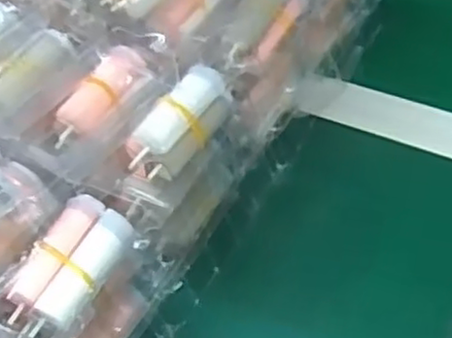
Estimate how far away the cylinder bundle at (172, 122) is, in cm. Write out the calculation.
Edge pixels: (223, 78), (132, 173)
Actual span: about 7.0 cm
Apparent span = sqrt((223 - 132)^2 + (173 - 78)^2) = 132 px
Focal length: about 700 px
Depth = focal length * actual span / apparent span = 700 * 7.0 / 132 = 37.1 cm
